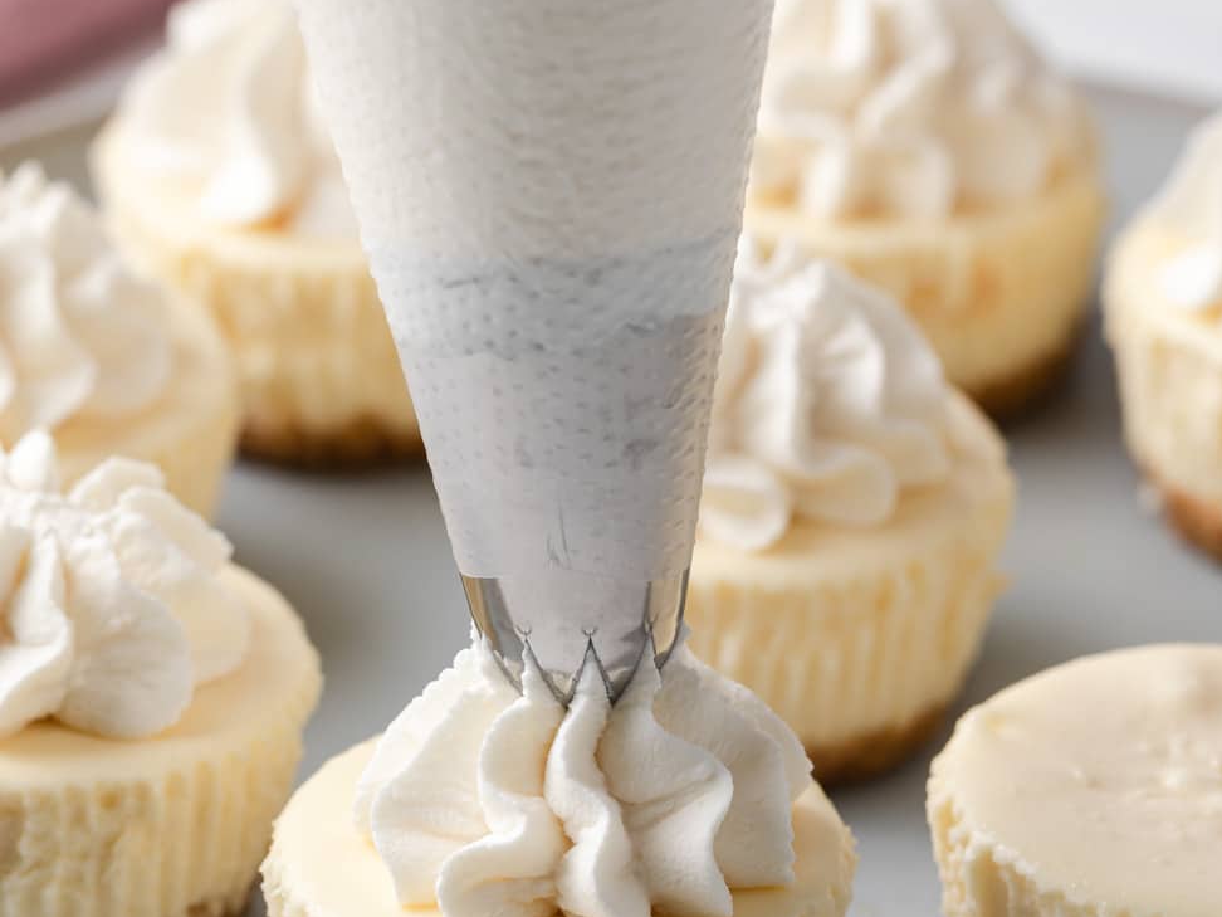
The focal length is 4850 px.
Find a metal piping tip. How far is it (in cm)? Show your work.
Pixel: (577, 634)
Opposite edges: (478, 634), (679, 634)
Apparent size = 679 - 478 = 201 px
Real size ~ 2.0 cm
Distance = focal length * real size / apparent size = 4850 * 2.0 / 201 = 48.3 cm
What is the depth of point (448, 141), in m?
0.442
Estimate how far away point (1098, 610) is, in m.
0.653
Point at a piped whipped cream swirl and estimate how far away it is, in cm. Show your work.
Pixel: (582, 796)
Opposite edges: (356, 806), (803, 788)
Apparent size = sqrt((803 - 356)**2 + (806 - 788)**2) = 447 px
Real size ~ 4.6 cm
Distance = focal length * real size / apparent size = 4850 * 4.6 / 447 = 49.9 cm
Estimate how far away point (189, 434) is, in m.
0.622
